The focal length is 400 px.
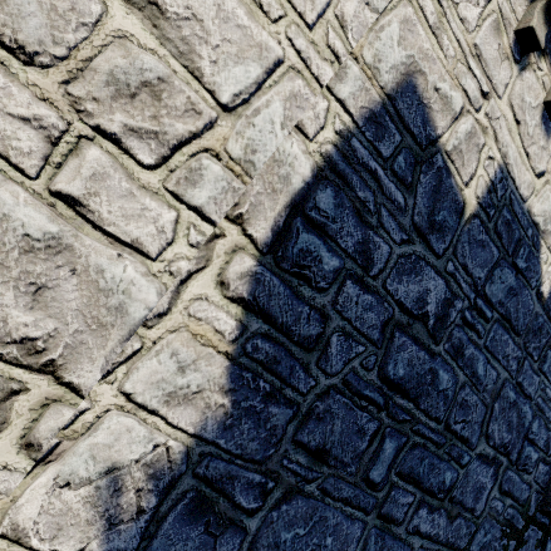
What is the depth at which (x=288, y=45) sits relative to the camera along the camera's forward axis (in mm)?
2566

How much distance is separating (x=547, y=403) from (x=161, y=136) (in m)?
6.35

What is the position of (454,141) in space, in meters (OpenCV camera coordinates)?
(1.77, -1.33, 3.67)

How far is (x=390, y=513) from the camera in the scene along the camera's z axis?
418 centimetres

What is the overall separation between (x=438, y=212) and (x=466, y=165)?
2.05 ft

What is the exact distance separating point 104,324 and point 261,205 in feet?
3.91

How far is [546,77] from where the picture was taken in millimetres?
4313

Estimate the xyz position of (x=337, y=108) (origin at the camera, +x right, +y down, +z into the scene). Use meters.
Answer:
(0.47, -1.28, 2.90)

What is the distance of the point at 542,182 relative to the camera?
467cm

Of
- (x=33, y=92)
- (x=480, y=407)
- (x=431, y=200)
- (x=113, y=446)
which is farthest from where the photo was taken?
(x=480, y=407)

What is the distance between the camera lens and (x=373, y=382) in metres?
3.69

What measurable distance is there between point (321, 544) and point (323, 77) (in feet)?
12.6

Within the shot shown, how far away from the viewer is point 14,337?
2.19 metres

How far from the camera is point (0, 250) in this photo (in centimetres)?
207

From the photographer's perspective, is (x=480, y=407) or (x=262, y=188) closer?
(x=262, y=188)

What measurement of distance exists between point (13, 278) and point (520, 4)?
5191 millimetres

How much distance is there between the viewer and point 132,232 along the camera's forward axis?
7.71 feet

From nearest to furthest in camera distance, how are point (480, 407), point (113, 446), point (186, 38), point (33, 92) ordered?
point (33, 92) < point (186, 38) < point (113, 446) < point (480, 407)

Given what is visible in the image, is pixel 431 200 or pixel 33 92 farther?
pixel 431 200

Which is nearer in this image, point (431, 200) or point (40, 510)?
point (40, 510)

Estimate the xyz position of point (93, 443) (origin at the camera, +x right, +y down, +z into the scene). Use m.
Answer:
(-1.02, 0.93, 2.54)

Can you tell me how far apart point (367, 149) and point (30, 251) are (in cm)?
238

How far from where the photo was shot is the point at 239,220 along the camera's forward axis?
2.70 metres
